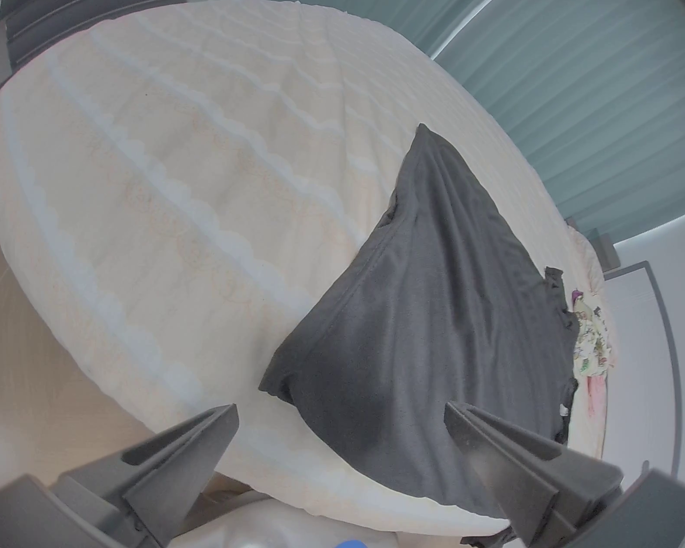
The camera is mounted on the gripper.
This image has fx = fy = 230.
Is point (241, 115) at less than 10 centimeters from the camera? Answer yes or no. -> no
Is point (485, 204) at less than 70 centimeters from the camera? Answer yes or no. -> yes
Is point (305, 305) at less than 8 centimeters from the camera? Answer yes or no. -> no
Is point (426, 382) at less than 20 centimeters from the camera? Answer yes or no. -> yes
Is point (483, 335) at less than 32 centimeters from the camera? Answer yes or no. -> yes
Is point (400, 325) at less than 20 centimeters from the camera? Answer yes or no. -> yes
